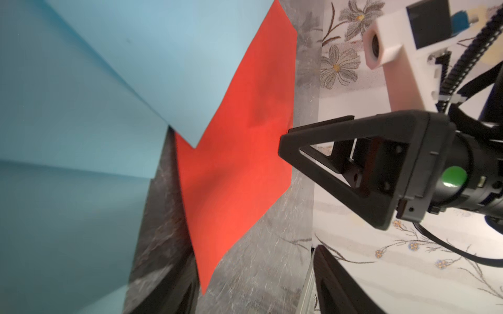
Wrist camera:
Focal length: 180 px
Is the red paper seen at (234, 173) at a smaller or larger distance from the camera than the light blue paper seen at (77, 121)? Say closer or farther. farther
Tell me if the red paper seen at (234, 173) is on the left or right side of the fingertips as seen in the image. left
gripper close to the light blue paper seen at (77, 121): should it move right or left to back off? right
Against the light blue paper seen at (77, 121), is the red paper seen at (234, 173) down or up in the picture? down
